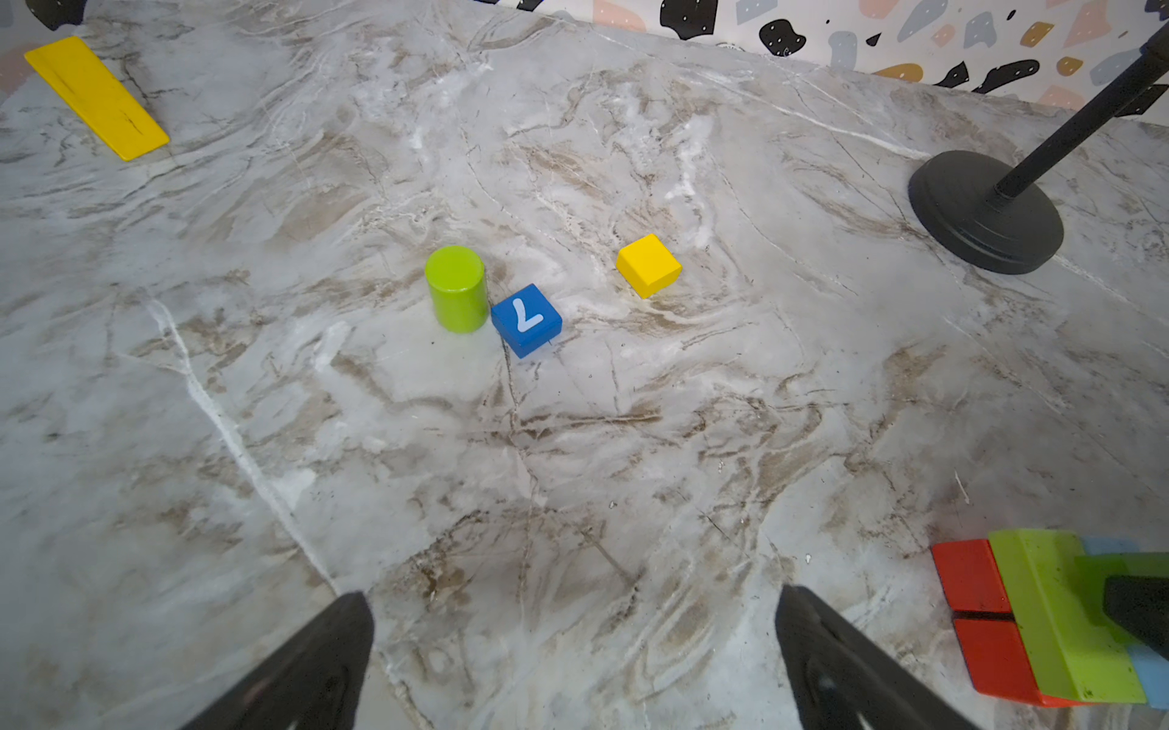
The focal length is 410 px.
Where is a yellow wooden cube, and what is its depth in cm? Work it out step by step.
Pixel: (647, 264)
Edge pixels: (630, 244), (665, 286)
Size in the image = √((665 - 630)² + (286 - 244)²) = 55 px
Real size ≈ 3.4 cm
Distance from the camera = focal length · real size / size in the image = 410 · 3.4 / 55 = 25.3 cm
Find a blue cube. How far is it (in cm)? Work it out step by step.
Pixel: (525, 317)
Edge pixels: (510, 295), (543, 344)
Size in the image = √((543 - 510)² + (344 - 295)²) = 59 px
Real size ≈ 3.2 cm
Distance from the camera = focal length · real size / size in the image = 410 · 3.2 / 59 = 22.2 cm
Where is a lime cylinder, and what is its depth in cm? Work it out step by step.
Pixel: (456, 275)
Edge pixels: (430, 291), (485, 286)
Size in the image = √((485 - 430)² + (291 - 286)²) = 55 px
Real size ≈ 2.7 cm
Distance from the camera = focal length · real size / size in the image = 410 · 2.7 / 55 = 20.1 cm
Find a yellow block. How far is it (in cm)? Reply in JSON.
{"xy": [99, 102], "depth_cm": 25.2}
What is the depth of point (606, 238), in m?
0.28
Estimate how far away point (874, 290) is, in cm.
29.3
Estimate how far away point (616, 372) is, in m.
0.24
